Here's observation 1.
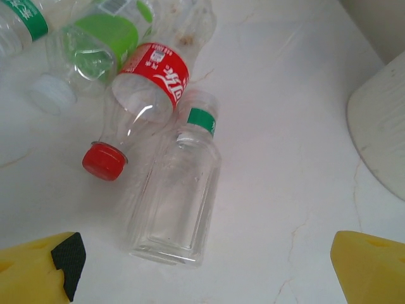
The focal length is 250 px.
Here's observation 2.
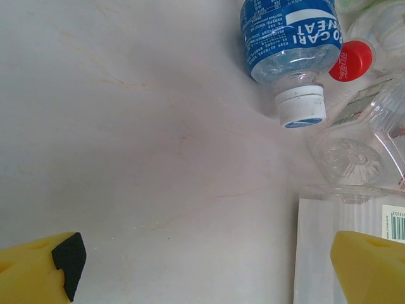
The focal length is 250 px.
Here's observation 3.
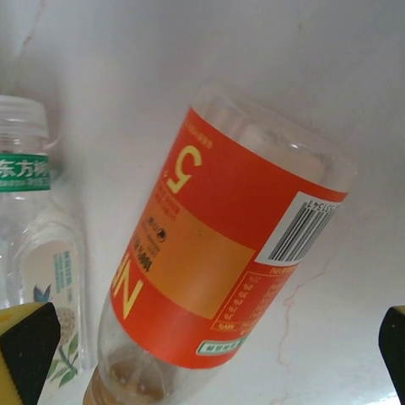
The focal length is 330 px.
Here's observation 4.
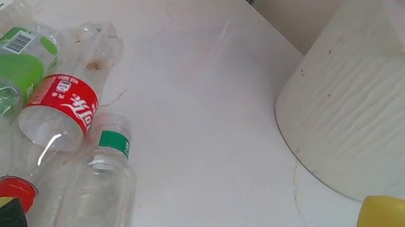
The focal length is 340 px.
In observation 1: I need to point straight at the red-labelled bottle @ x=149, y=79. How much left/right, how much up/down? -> The offset is 4.8 cm left and 3.6 cm up.
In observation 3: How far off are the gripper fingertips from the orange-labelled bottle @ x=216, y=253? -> Looks like 1.9 cm.
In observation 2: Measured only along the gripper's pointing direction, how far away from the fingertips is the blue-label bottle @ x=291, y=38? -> 10.2 cm more.
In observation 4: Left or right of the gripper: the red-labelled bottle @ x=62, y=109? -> Left!
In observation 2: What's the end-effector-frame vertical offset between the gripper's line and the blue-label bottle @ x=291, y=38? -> Should be 6.9 cm up.
